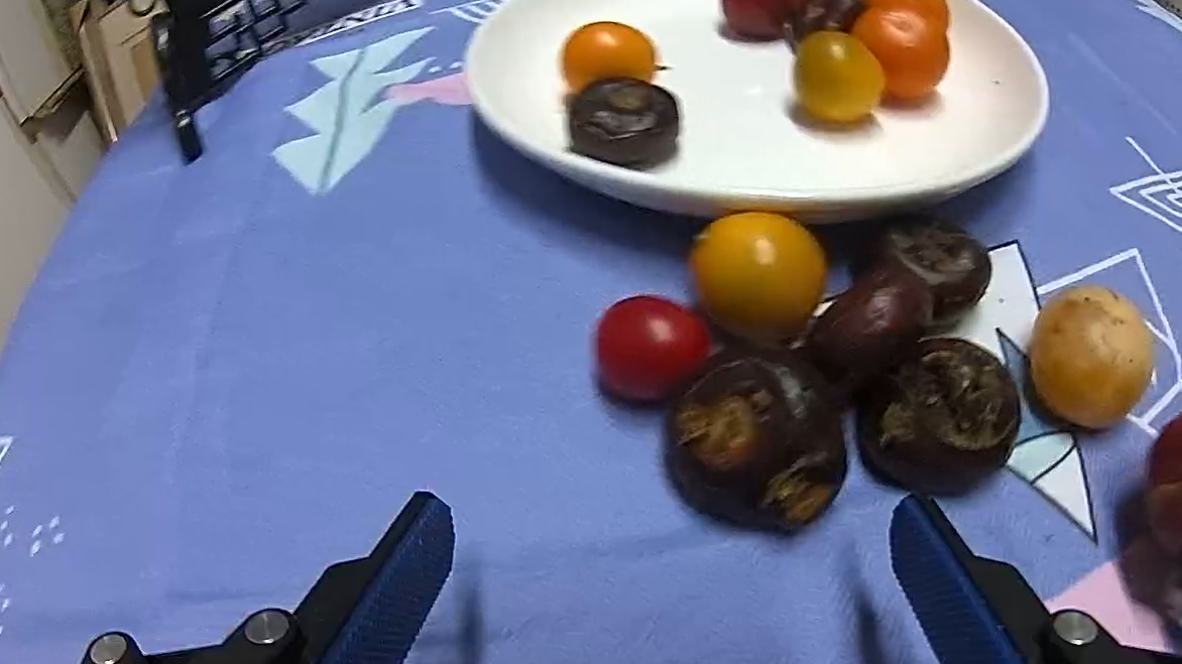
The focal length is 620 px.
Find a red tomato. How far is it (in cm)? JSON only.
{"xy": [654, 345], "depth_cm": 15.5}
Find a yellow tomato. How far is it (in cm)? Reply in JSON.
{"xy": [754, 263], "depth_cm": 16.0}
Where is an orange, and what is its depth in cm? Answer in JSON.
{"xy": [608, 49], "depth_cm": 22.8}
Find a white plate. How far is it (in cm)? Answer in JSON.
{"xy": [742, 145], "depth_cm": 22.9}
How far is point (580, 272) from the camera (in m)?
0.202
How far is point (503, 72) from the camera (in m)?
0.240
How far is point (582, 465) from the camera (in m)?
0.160
